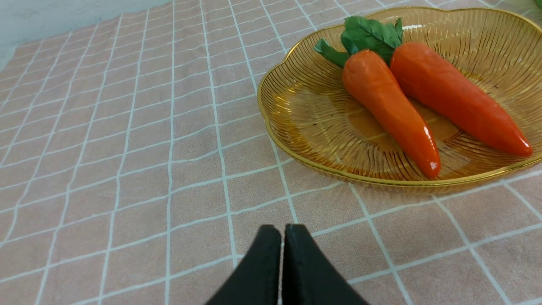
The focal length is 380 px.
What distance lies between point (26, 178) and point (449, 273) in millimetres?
389

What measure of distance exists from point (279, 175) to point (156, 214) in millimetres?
104

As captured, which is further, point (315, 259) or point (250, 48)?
point (250, 48)

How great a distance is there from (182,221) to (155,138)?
12.5 centimetres

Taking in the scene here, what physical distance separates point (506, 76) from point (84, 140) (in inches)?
16.36

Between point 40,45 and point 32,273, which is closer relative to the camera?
point 32,273

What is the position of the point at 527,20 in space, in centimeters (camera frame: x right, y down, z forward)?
(21.6, -11.6, 32.4)

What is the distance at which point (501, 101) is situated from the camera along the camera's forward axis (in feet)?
1.03

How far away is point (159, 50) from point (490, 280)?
49.2cm

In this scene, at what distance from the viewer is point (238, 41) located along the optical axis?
51.2 centimetres

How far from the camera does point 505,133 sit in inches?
10.39

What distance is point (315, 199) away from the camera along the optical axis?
11.19 inches

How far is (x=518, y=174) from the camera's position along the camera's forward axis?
26.0cm

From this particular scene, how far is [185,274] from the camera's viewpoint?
26.1 centimetres

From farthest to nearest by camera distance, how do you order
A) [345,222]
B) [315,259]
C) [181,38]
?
1. [181,38]
2. [345,222]
3. [315,259]

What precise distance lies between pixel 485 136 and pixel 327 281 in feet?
0.80

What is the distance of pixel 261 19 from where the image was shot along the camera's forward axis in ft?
1.81

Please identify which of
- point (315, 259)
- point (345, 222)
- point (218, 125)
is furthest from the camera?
point (218, 125)

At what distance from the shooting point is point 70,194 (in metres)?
0.35

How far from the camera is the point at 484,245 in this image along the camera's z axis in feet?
0.76

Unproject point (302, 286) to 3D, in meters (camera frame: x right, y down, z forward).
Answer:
(0.006, 0.027, 0.081)

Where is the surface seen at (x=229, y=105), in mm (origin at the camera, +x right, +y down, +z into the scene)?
(-46, -55, 404)

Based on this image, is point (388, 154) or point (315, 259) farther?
point (388, 154)
